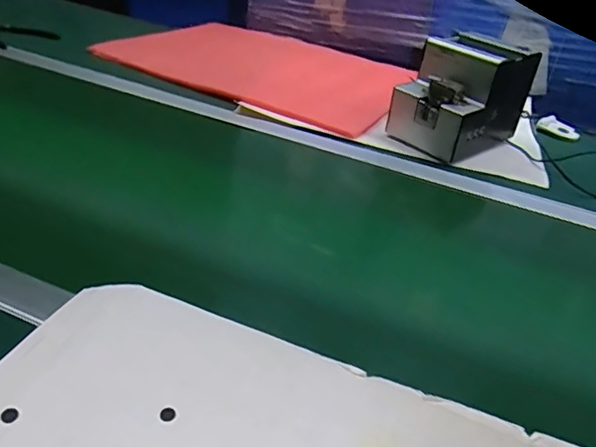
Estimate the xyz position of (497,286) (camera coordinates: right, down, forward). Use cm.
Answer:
(47.5, 15.1, 124.1)

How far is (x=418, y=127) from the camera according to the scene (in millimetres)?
769

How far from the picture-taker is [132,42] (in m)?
1.019

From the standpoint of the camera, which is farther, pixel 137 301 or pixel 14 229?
pixel 14 229

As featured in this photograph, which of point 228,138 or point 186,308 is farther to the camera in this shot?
point 228,138

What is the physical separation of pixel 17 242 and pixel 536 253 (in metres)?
1.417

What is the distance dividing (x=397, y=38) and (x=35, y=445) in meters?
1.012

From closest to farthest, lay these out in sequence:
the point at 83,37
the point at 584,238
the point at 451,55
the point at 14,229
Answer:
the point at 451,55
the point at 83,37
the point at 584,238
the point at 14,229

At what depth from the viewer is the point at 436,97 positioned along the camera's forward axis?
2.446ft

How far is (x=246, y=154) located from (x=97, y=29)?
0.421m

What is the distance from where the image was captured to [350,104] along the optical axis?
99.7 centimetres

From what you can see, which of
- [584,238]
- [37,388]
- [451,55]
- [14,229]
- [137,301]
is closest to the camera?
[37,388]

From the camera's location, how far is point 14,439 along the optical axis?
333 millimetres

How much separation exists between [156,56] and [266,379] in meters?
0.785

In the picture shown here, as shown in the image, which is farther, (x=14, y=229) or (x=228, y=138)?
(x=14, y=229)

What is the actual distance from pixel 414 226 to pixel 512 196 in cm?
51.1

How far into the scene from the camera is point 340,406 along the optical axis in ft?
1.247

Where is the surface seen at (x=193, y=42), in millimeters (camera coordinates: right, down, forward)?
(-218, -380, 1092)

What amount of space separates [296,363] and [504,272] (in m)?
0.964

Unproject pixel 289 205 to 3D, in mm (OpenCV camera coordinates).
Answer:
(-21, -43, 1239)

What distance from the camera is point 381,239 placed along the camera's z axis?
1.248 m

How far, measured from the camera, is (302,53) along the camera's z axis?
1137mm

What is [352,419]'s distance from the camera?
0.374m
